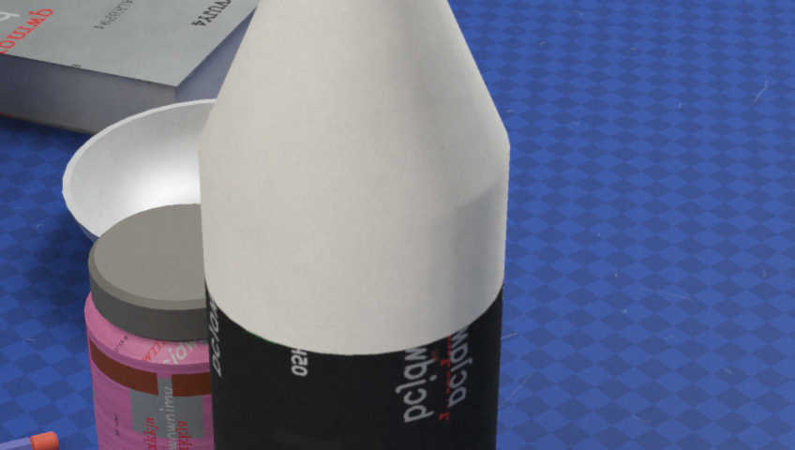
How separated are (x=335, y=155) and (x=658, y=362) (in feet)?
0.99

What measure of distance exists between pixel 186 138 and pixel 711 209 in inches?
8.81

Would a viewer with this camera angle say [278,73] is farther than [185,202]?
No

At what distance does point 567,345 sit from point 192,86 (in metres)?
0.22

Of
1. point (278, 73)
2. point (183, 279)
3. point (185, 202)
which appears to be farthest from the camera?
point (185, 202)

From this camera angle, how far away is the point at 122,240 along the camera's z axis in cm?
57.3

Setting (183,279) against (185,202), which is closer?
(183,279)

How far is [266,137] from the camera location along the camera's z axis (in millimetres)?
423

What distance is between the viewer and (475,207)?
1.419 ft

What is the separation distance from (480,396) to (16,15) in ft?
1.50

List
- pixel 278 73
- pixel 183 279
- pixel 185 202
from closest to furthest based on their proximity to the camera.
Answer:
pixel 278 73
pixel 183 279
pixel 185 202

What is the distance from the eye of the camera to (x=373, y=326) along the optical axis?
17.12 inches

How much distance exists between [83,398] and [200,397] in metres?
0.12

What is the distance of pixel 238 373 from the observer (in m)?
0.46

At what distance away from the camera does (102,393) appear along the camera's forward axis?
575 millimetres

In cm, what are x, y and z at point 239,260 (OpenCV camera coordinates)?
(-3.7, 0.8, 43.8)

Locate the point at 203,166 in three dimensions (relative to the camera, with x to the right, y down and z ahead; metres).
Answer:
(-0.046, -0.014, 0.440)

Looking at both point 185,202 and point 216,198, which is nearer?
point 216,198

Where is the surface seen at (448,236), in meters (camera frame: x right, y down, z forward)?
(0.012, 0.003, 0.430)

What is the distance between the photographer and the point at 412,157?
42.0 centimetres

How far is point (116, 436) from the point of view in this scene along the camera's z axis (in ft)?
1.90

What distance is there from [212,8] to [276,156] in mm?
453

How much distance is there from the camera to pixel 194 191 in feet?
2.55
